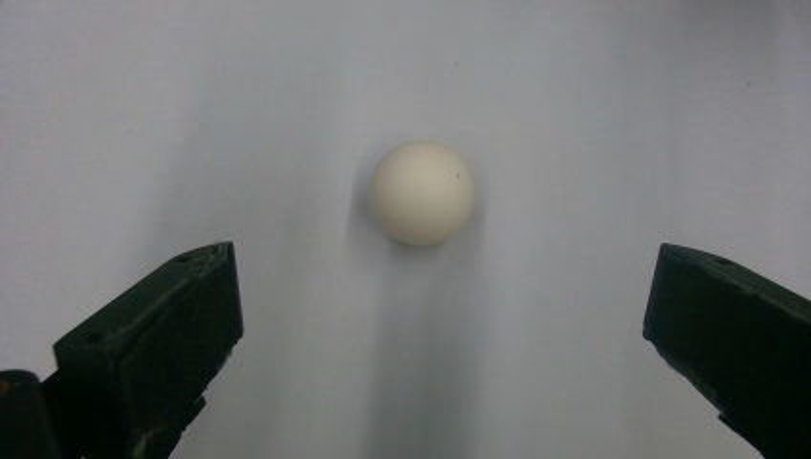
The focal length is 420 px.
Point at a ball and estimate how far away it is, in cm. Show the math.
Position in the image: (421, 192)
Opposite edges: (368, 194), (475, 194)
Apparent span = 475 − 368 = 107 px
Physical span ≈ 3.9 cm
Distance from the camera = focal length × physical span / apparent span = 420 × 3.9 / 107 = 15.3 cm
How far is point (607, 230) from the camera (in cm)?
17.7
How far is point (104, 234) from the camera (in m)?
0.189
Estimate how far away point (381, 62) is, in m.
0.206
